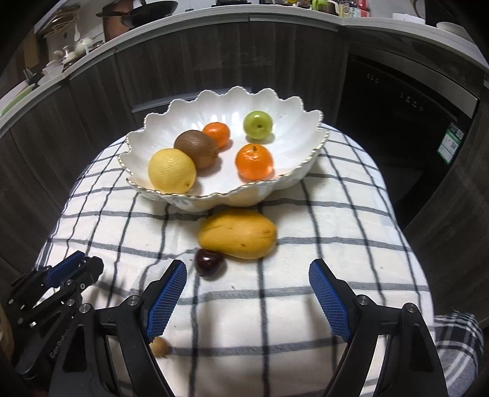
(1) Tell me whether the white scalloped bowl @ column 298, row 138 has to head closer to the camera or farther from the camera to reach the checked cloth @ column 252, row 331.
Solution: closer
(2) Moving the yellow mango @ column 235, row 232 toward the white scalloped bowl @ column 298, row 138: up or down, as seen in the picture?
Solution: up
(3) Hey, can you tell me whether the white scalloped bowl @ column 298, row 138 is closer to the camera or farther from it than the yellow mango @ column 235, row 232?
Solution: farther
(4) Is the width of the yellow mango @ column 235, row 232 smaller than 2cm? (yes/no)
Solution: no
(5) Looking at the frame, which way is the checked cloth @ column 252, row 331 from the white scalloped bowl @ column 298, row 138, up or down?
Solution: down
